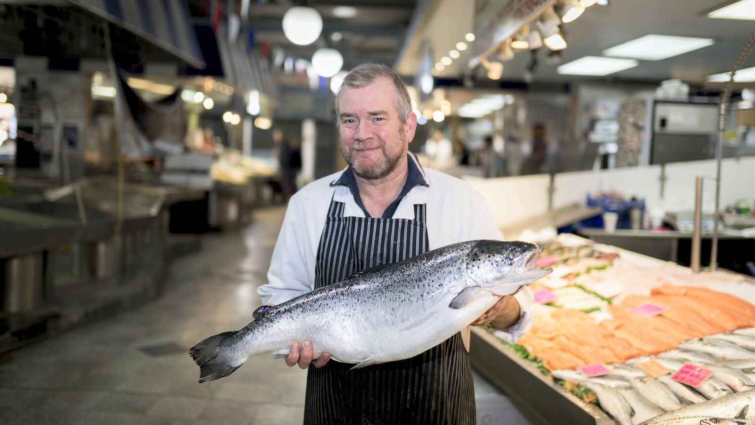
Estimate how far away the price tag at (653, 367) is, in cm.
303.7
